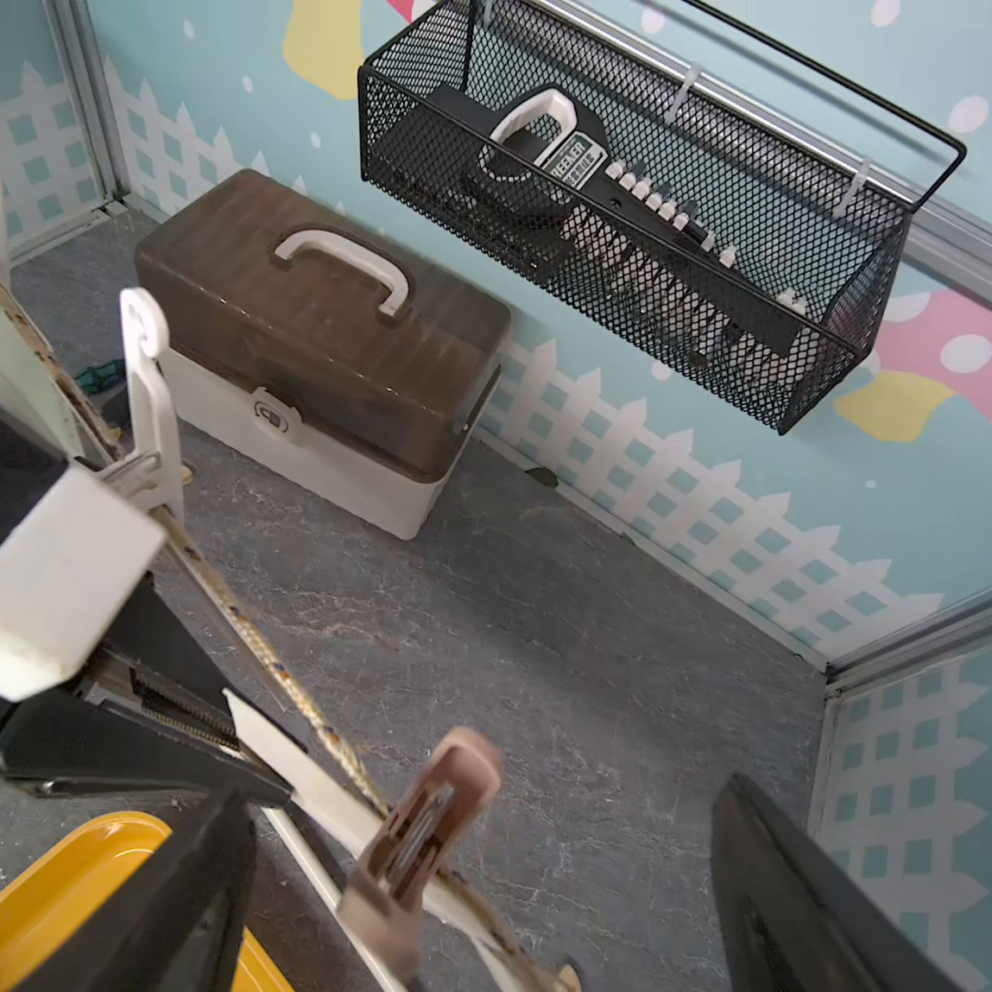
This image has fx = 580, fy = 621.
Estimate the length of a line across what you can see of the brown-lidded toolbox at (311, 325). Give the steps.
Physical size ≈ 25.5 cm
Opposite edges: (244, 452), (363, 228)
Size in pixels = √((363 − 244)² + (452 − 228)²) = 254 px
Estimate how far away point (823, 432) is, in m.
0.58
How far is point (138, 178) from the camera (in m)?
0.84
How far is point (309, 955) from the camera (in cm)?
46.0
